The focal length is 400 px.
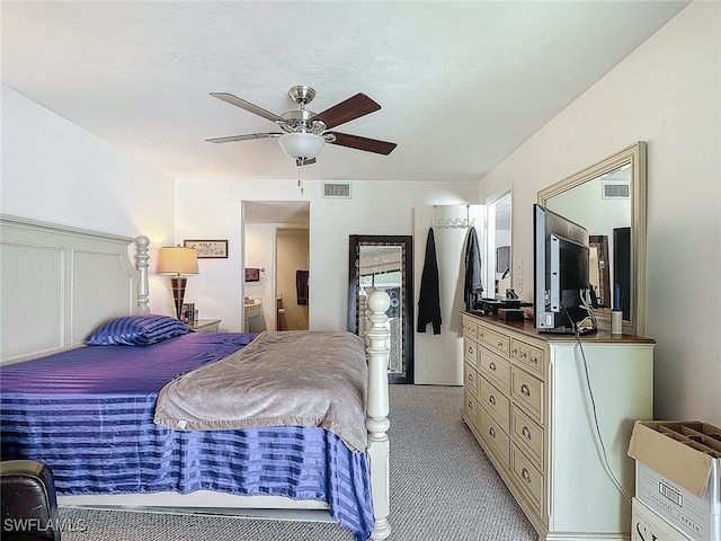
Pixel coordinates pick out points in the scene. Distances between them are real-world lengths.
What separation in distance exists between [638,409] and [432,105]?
2.01 m

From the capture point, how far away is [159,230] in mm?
4270

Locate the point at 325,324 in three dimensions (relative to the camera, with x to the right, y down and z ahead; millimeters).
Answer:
(-423, 638, 4762)

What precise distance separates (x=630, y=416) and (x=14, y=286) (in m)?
3.37

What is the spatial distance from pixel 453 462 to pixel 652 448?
142cm

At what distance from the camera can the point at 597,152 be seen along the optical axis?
7.41ft

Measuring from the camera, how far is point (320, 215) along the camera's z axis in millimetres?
4750

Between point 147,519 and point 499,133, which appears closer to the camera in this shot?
point 147,519

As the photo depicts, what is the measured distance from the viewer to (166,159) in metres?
3.85

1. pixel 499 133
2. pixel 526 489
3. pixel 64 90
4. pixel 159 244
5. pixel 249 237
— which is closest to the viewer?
pixel 526 489

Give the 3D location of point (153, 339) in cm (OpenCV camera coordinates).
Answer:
(-157, 53, 304)

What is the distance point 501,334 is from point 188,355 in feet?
6.43

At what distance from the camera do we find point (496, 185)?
4.11 metres

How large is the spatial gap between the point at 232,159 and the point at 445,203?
2456mm

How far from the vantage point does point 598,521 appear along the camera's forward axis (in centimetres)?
176

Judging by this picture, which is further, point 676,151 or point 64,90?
point 64,90

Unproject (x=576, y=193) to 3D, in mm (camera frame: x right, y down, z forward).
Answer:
(1333, -477, 2469)

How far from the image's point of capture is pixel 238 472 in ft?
5.88

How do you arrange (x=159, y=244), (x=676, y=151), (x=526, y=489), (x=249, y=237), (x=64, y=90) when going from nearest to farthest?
1. (x=676, y=151)
2. (x=526, y=489)
3. (x=64, y=90)
4. (x=159, y=244)
5. (x=249, y=237)

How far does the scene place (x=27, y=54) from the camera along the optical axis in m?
2.03

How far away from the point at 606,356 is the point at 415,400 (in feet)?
8.22

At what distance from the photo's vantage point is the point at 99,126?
118 inches

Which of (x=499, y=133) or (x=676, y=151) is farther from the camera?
(x=499, y=133)
